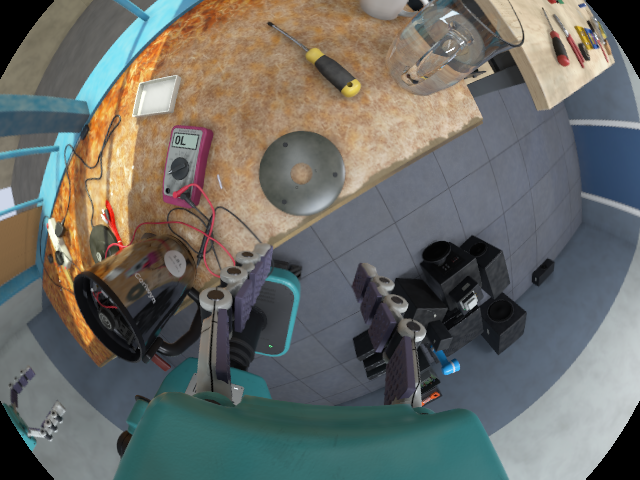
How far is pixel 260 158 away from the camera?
314 millimetres

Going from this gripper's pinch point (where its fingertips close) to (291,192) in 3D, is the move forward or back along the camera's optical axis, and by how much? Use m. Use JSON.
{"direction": "forward", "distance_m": 0.178}

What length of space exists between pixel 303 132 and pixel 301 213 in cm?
12.7

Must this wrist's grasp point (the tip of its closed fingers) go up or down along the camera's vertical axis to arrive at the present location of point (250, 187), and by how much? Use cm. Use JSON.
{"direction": "up", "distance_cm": 11.1}

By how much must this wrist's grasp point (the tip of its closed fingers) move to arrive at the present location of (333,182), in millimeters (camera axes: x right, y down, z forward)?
(25, -114, 175)

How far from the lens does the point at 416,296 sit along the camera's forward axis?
40.84 inches

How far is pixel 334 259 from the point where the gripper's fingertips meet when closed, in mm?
1048

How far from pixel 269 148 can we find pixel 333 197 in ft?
0.413

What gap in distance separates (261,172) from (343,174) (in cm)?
12.7

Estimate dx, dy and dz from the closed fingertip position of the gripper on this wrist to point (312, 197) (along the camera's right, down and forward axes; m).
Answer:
(-0.008, -0.092, 0.182)

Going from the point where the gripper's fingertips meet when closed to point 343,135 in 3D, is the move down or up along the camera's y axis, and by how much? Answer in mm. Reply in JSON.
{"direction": "up", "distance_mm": 188}

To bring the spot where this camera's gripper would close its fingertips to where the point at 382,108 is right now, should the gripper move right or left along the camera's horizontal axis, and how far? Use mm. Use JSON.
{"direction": "right", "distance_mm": 105}

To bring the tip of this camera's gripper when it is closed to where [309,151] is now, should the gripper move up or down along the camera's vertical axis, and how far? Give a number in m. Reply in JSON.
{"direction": "up", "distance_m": 0.160}

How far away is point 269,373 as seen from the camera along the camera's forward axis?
1499 millimetres

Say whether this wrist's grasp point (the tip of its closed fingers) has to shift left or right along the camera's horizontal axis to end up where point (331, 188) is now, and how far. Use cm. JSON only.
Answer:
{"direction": "right", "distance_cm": 2.2}

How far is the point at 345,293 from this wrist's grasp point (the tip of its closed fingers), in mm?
1163

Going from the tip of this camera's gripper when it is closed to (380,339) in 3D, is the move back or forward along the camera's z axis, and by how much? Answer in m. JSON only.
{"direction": "back", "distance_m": 0.047}

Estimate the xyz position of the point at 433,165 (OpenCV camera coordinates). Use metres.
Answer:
(0.629, -0.413, 1.033)

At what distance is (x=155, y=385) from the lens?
3.928 feet

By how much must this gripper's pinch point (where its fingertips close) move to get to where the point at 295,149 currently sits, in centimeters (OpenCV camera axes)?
(-3.3, -16.3, 15.7)
